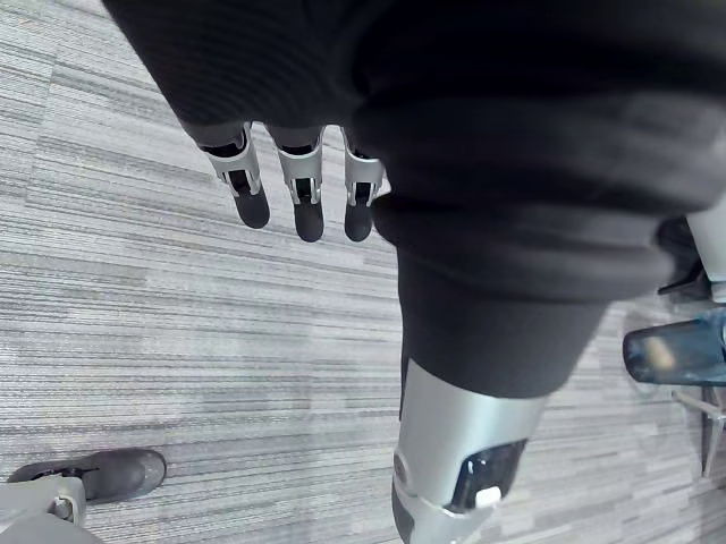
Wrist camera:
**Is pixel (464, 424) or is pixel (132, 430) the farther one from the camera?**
pixel (132, 430)

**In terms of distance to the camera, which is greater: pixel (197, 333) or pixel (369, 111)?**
pixel (197, 333)

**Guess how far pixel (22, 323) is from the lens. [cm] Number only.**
45

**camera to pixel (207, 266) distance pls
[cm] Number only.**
56

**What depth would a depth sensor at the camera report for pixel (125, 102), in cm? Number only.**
55

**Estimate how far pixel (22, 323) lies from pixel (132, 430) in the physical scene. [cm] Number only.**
20

